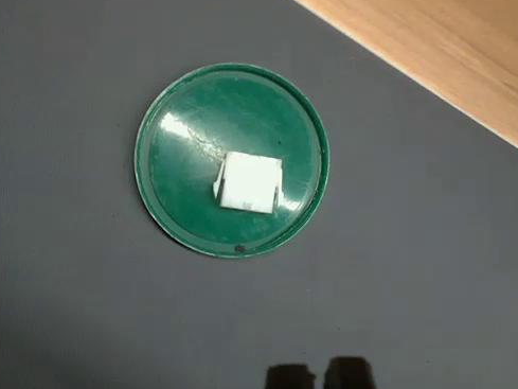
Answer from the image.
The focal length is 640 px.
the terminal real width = 2.9 centimeters
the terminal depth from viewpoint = 28.3 centimeters
